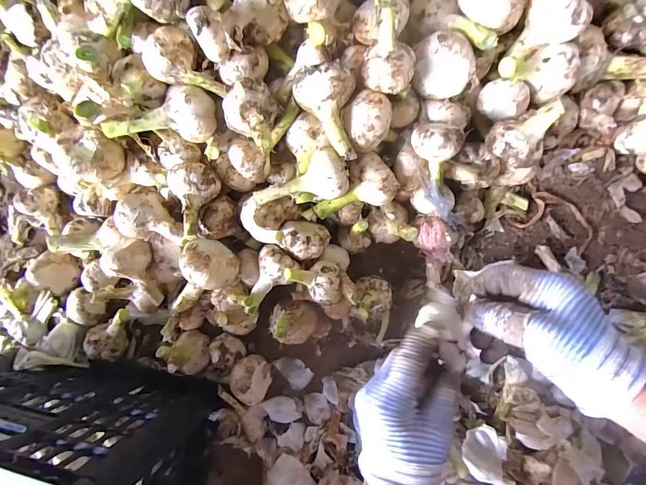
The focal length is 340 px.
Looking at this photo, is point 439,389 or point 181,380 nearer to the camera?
point 439,389

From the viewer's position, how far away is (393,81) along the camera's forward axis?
328 mm

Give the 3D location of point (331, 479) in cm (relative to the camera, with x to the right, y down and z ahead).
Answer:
(1.0, 30.1, 43.5)

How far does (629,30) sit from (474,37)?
0.623 feet

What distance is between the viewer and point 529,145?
0.354m

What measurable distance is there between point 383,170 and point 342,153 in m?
0.048

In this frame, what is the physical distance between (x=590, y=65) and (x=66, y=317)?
2.363ft

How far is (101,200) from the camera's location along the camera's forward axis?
0.464 metres

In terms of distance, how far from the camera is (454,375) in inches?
10.65

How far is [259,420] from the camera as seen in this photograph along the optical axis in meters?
0.438

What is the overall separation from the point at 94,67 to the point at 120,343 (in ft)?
1.123

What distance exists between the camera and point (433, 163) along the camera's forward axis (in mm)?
362

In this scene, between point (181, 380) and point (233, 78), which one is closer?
point (233, 78)

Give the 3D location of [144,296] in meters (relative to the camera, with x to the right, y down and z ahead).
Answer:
(-0.242, 0.073, 0.465)

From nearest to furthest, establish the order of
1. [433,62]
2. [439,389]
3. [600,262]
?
1. [439,389]
2. [433,62]
3. [600,262]

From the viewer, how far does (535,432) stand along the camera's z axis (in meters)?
0.380

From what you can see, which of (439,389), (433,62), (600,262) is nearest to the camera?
(439,389)

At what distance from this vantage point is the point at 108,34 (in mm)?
343

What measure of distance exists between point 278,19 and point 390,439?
0.389 m

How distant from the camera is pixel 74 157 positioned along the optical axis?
382mm

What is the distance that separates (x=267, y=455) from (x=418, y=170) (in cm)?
39.2

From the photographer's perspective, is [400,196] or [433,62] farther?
[400,196]

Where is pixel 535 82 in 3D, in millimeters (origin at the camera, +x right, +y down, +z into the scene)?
(227, -171, 367)
